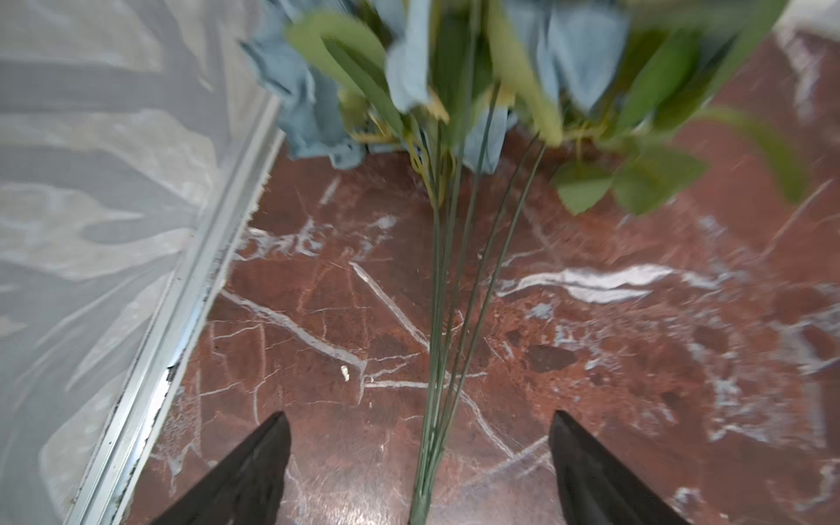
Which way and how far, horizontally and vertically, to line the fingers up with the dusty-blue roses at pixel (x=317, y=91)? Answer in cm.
left: 4.6; up: 9.3

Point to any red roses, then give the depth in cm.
Not in the image.

